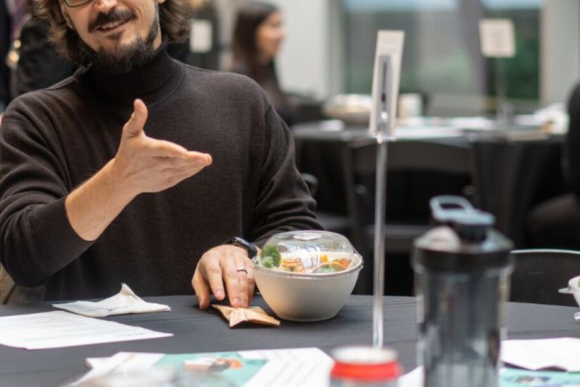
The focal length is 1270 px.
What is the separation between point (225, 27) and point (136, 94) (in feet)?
21.7

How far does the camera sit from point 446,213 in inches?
45.3

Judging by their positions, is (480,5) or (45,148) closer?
(45,148)

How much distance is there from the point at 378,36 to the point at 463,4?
6.32 metres

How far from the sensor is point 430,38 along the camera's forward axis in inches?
313

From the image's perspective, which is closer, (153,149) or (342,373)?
(342,373)

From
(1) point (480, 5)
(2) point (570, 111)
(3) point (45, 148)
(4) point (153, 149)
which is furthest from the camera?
(1) point (480, 5)

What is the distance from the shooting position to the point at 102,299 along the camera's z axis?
77.1 inches

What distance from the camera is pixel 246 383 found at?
1408mm

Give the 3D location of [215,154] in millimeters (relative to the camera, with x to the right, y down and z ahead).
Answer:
(-133, -69, 2247)

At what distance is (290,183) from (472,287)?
1.14 meters

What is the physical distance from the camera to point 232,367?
57.9 inches

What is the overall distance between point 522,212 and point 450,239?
13.5 ft

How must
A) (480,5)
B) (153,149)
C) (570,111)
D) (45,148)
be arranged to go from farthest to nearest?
(480,5) → (570,111) → (45,148) → (153,149)

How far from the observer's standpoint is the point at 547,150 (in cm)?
529

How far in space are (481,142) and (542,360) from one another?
3590 mm

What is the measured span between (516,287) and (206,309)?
61 cm

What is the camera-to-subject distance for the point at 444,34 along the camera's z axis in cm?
787

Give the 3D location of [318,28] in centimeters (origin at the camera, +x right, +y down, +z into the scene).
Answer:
(19, -108, 831)

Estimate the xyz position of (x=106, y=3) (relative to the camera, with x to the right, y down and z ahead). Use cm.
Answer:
(-32, -33, 219)

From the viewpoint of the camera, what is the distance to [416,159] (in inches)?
183

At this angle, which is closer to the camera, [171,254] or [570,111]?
[171,254]

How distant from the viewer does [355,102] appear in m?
6.92
